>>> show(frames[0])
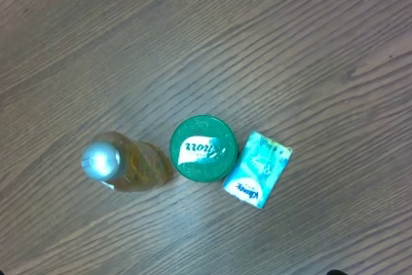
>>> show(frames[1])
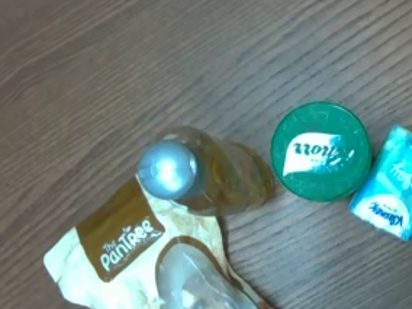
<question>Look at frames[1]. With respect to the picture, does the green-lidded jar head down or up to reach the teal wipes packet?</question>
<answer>down</answer>
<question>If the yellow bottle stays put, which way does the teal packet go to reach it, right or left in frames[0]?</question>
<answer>left</answer>
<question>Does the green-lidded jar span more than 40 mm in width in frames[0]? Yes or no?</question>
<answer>yes</answer>
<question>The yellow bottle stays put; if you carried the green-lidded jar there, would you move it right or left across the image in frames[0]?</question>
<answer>left</answer>
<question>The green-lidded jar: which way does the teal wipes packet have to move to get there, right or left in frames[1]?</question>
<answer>left</answer>
